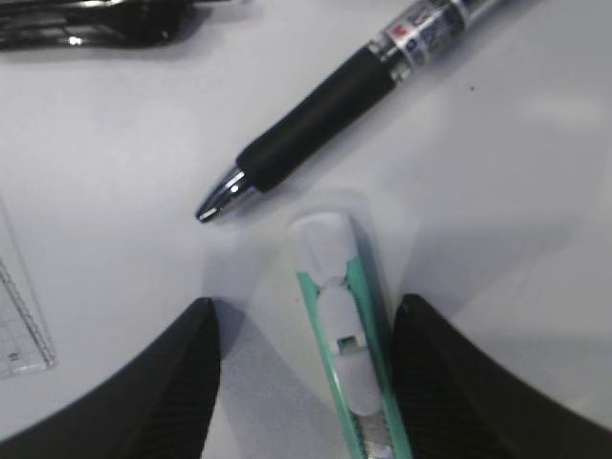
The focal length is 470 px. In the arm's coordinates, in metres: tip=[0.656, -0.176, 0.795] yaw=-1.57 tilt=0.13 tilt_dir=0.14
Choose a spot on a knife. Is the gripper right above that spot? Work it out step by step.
Knife: pixel (341, 326)
Where the gripper would land: (303, 310)
Gap right in the picture ≈ 0.009 m
Gap up in the picture ≈ 0.001 m
Picture right, in the arm's axes = (cos(yaw), sin(yaw)) = (cos(-1.57), sin(-1.57)) = (0.001, -1.000)
Picture up, in the arm's axes = (-sin(yaw), cos(yaw)) = (1.000, 0.001)
Move = gap right × picture right + gap up × picture up = 0.009 × (0.001, -1.000) + 0.001 × (1.000, 0.001) = (0.001, -0.009) m
Target = tip + move = (0.656, -0.176) + (0.001, -0.009) = (0.657, -0.185) m
Distance to move = √(0.001² + (-0.009)²) = 0.009 m
Lined up (within 0.02 m)? 0.009 < 0.02, so yes
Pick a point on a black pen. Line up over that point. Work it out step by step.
Black pen: pixel (325, 106)
Where the gripper would land: (303, 310)
Gap right in the picture ≈ 0.005 m
Gap up in the picture ≈ 0.052 m
Picture right, in the arm's axes = (cos(yaw), sin(yaw)) = (cos(-1.57), sin(-1.57)) = (0.001, -1.000)
Picture up, in the arm's axes = (-sin(yaw), cos(yaw)) = (1.000, 0.001)
Move = gap right × picture right + gap up × picture up = 0.005 × (0.001, -1.000) + 0.052 × (1.000, 0.001) = (0.052, -0.005) m
Target = tip + move = (0.656, -0.176) + (0.052, -0.005) = (0.708, -0.181) m
Distance to move = √(0.052² + (-0.005)²) = 0.052 m
Lined up already (within 0.02 m)? 0.052 ≥ 0.02, so no
